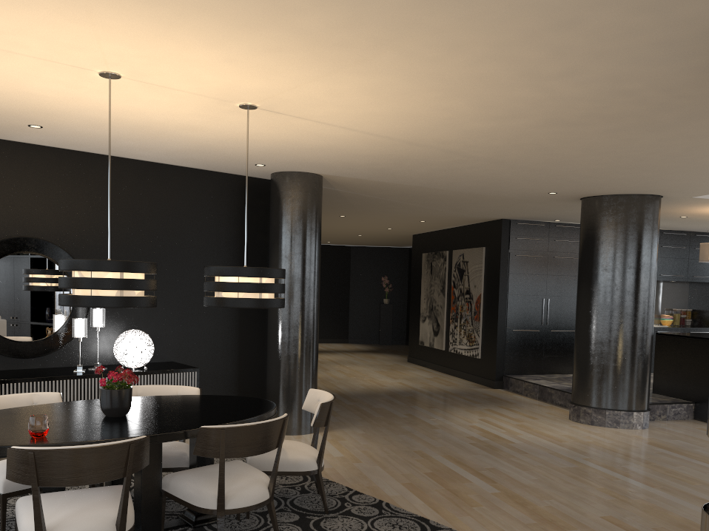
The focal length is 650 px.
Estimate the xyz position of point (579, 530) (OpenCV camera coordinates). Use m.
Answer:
(1.50, 1.75, 4.18)

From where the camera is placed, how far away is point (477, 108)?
430cm

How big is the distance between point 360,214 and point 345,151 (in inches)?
190

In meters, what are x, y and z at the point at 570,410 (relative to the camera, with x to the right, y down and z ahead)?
(2.69, 1.80, 8.00)

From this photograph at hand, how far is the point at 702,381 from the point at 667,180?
118 inches

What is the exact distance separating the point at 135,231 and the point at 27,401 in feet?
8.05

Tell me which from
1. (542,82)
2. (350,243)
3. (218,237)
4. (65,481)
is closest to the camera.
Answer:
(65,481)

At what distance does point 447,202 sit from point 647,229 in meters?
2.49

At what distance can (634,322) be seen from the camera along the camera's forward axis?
7.57 m

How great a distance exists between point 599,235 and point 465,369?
433 centimetres

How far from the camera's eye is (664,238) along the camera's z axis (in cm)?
1143

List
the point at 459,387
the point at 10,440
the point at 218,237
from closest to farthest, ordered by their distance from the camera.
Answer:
1. the point at 10,440
2. the point at 218,237
3. the point at 459,387

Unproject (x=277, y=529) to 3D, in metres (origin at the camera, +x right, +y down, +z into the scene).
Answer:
(-0.46, 1.56, 3.72)

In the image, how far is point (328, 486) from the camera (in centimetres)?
492

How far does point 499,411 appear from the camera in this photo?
843cm

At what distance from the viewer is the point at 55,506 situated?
314cm

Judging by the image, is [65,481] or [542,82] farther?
[542,82]

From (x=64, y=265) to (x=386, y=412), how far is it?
5305 millimetres

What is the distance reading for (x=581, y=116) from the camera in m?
4.42

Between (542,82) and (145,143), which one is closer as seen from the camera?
(542,82)

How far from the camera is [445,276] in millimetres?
12350

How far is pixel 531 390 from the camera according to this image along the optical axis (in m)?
9.69

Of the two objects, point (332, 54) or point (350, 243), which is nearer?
point (332, 54)
